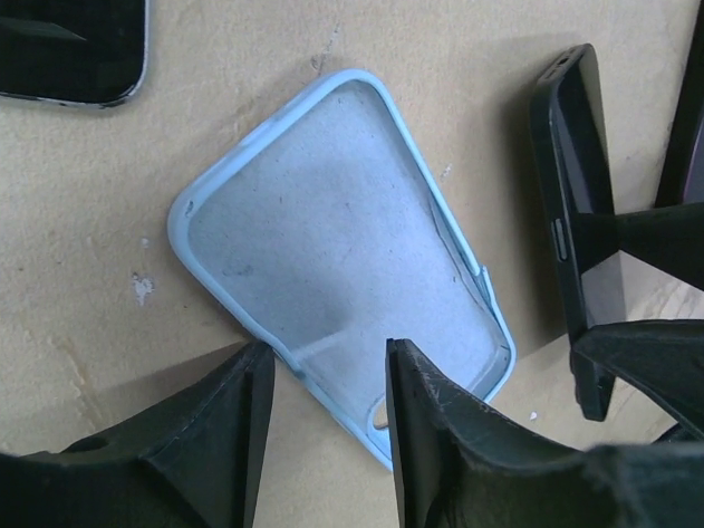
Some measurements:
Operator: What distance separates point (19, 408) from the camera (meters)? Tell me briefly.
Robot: The camera sees point (19, 408) at a depth of 0.122 meters.
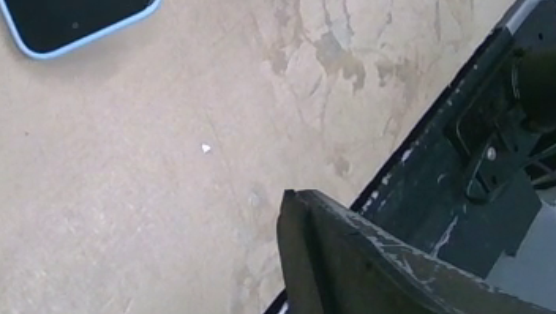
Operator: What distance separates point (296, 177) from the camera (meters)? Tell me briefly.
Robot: The camera sees point (296, 177) at a depth of 0.430 meters.
